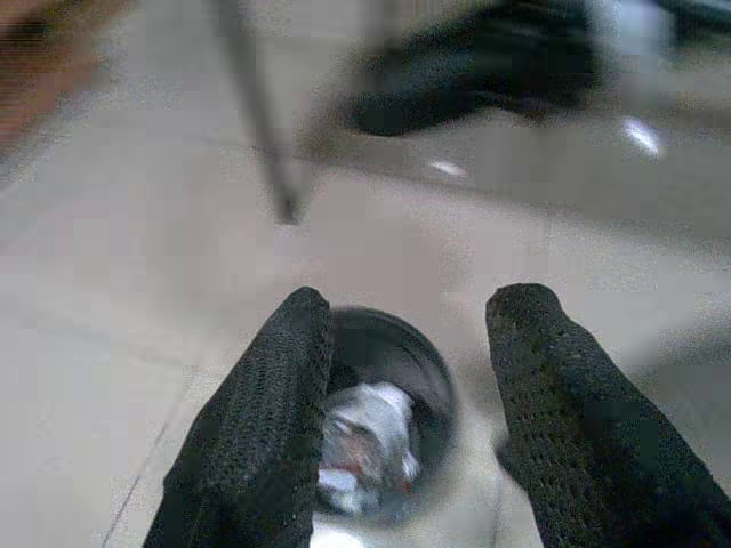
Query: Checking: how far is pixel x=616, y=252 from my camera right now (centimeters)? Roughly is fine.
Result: 89
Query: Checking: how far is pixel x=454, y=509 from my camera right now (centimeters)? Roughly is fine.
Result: 67
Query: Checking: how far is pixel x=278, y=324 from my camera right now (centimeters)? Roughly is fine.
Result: 8
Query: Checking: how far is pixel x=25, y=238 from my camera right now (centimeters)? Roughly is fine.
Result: 93
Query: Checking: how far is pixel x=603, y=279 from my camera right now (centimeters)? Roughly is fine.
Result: 86
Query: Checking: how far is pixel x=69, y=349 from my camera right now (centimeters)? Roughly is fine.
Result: 83
